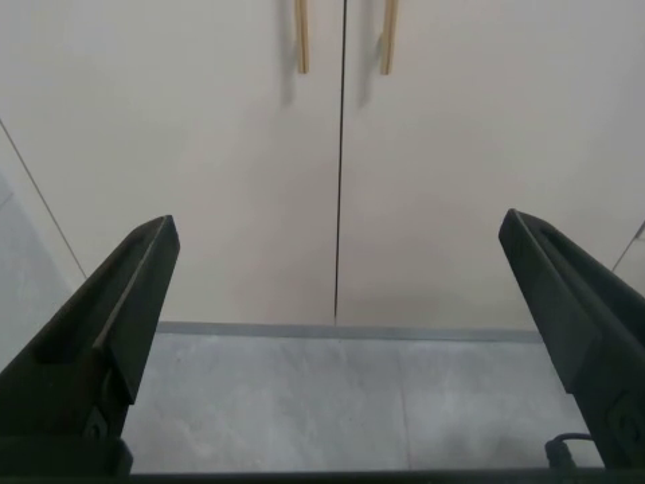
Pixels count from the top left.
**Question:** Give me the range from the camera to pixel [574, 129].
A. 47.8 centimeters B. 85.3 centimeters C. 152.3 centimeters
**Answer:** A. 47.8 centimeters

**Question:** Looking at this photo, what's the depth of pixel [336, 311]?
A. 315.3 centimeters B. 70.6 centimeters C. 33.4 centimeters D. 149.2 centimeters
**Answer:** B. 70.6 centimeters

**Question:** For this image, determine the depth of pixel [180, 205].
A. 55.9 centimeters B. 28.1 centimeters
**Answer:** A. 55.9 centimeters

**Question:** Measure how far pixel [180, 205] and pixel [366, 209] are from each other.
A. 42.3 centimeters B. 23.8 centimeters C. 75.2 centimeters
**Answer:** B. 23.8 centimeters

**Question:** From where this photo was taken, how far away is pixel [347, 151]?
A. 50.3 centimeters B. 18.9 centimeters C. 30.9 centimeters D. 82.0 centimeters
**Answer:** A. 50.3 centimeters

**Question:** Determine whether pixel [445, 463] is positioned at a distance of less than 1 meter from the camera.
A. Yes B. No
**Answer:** A. Yes

